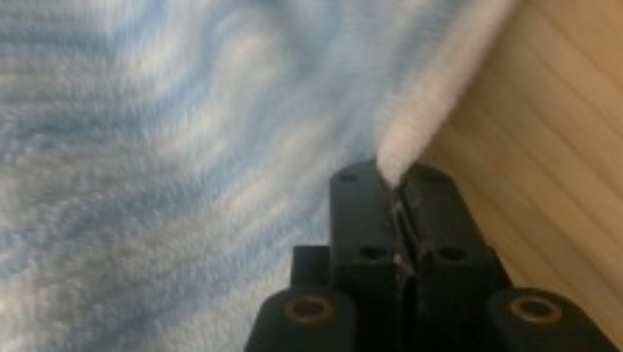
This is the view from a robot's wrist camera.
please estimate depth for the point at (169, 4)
0.129 m.
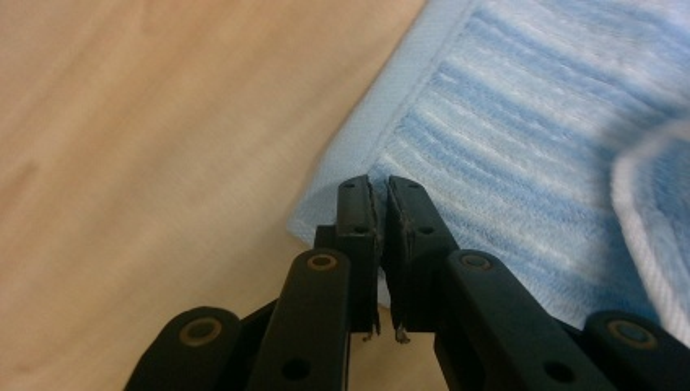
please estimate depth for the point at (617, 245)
0.107 m.
